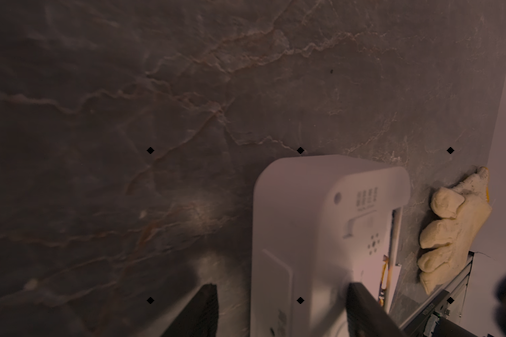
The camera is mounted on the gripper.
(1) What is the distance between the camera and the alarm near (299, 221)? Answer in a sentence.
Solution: The depth at the alarm near (299, 221) is 8cm.
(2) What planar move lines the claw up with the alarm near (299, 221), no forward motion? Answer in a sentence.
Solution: The sideways and vertical offset from the gripper's axis to the alarm near (299, 221) is 1cm right and 4cm up.
